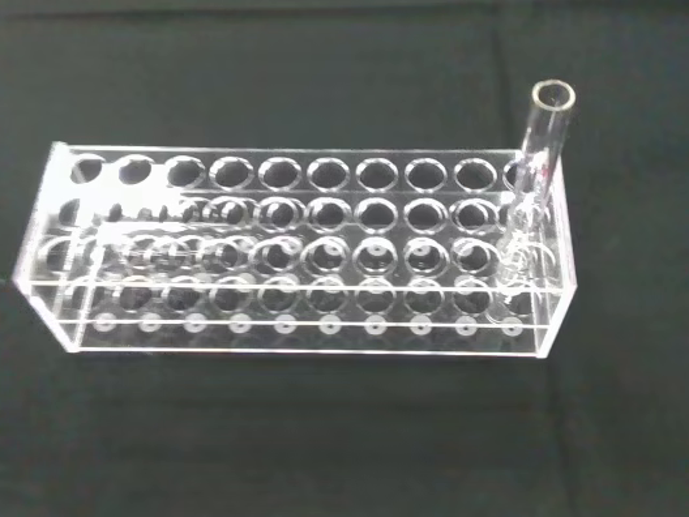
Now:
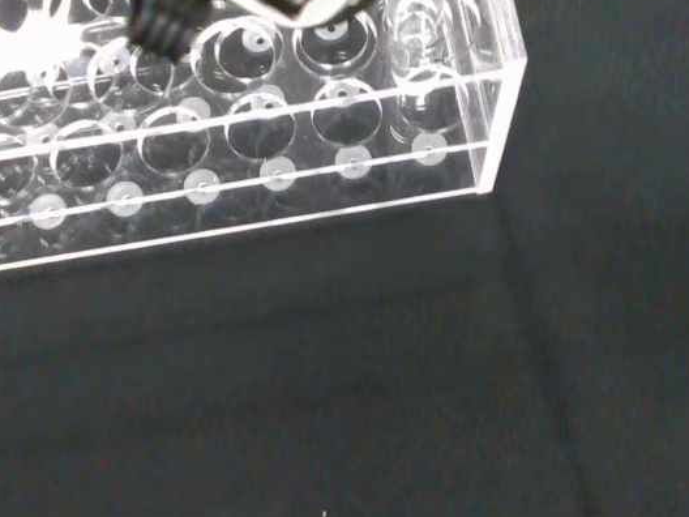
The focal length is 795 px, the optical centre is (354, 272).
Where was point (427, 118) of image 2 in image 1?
[511, 307]
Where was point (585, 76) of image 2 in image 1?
[610, 302]
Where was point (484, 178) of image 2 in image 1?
[542, 348]
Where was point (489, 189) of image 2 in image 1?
[544, 357]
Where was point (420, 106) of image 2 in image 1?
[508, 301]
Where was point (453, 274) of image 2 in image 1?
[517, 402]
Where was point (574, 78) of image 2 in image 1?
[603, 302]
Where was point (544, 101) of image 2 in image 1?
[584, 312]
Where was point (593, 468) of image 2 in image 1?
out of view
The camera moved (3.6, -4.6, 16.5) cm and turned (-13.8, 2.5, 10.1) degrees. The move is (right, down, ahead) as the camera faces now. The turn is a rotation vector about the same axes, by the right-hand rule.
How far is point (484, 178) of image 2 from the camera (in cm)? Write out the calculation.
Same point in image 1: (542, 348)
Lens distortion: small
Without the rotation = (542, 348) rotated by (13.8, -2.5, -10.1) degrees = (501, 125)
Shift in y = 125 - 178 = -53 px
Pixels from centre = 125 - 272 = -147 px
Depth = (focal length × move down - pixels from centre × move ahead) / shift = (795 × (-4.6) - (-147) × 16.5) / (-53) = (-3657 - (-2425.5)) / (-53) = -1231.5 / (-53) = 23.2 cm
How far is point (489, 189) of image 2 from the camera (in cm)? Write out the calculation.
Same point in image 1: (544, 357)
Lens distortion: small
Without the rotation = (544, 357) rotated by (13.8, -2.5, -10.1) degrees = (504, 134)
Shift in y = 134 - 189 = -55 px
Pixels from centre = 134 - 272 = -138 px
Depth = (focal length × move down - pixels from centre × move ahead) / shift = (795 × (-4.6) - (-138) × 16.5) / (-55) = (-3657 - (-2277)) / (-55) = -1380 / (-55) = 25.1 cm
